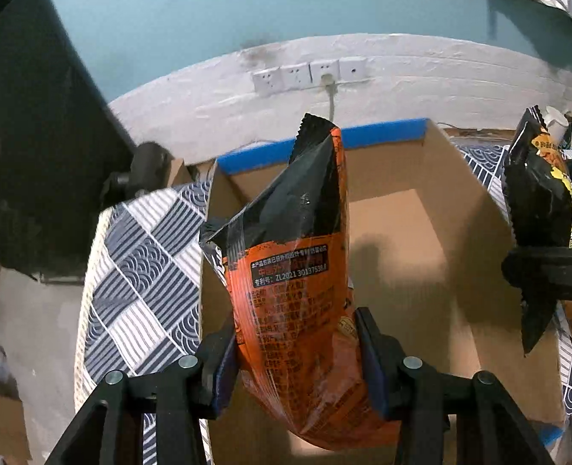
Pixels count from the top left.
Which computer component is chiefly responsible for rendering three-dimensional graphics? The graphics processing unit
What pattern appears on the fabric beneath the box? Diamonds, some filled with stripes
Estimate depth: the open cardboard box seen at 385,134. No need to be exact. Roughly 235 mm.
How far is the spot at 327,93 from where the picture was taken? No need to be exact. Around 728 mm.
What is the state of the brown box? The brown box is open at the top.
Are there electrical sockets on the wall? Yes, there are.
